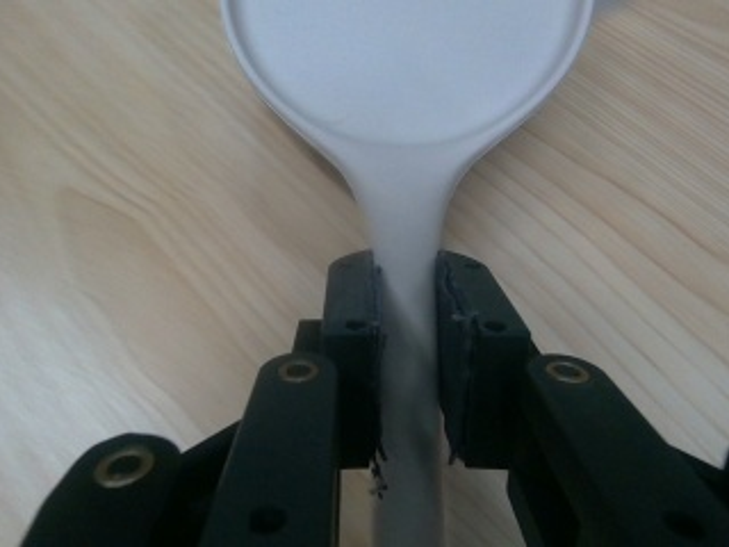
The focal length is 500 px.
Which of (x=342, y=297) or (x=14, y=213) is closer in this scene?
(x=342, y=297)

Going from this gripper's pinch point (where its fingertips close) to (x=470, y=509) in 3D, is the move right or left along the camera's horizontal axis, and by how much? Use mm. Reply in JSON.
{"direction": "right", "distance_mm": 18}

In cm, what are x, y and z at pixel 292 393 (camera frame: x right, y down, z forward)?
(-1.0, 1.6, 6.7)

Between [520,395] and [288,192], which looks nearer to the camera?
[520,395]

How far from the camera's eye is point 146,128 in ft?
0.507

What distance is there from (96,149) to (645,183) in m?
0.171

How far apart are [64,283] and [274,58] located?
85 millimetres

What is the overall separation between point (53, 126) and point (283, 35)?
0.079m

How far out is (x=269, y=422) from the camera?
0.202ft

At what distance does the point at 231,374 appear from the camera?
12.4 cm

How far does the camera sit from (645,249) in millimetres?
146

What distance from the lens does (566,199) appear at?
15.2 centimetres

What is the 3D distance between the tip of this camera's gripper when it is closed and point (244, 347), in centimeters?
4.2

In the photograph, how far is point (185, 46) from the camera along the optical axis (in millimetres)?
170

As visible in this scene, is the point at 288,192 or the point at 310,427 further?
the point at 288,192

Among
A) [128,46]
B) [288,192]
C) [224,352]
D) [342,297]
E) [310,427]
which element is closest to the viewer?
[310,427]

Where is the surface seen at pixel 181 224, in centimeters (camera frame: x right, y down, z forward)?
(-5.3, -1.4, 14.1)

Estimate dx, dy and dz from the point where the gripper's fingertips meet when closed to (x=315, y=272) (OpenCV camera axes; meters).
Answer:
(-0.020, -0.007, 0.025)

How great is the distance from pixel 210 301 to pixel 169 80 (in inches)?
3.23

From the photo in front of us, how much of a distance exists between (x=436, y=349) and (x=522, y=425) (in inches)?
0.88

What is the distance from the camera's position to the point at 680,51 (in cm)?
18.2

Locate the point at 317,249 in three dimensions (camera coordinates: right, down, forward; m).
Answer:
(-0.013, -0.007, 0.140)

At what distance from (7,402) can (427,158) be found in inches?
4.61

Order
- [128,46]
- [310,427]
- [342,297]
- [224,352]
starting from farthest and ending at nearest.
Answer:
[128,46], [224,352], [342,297], [310,427]

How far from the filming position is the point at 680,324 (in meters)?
0.137

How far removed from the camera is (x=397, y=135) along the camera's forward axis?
12.3 cm

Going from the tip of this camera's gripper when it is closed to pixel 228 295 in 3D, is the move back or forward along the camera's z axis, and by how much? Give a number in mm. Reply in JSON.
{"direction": "forward", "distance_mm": 21}
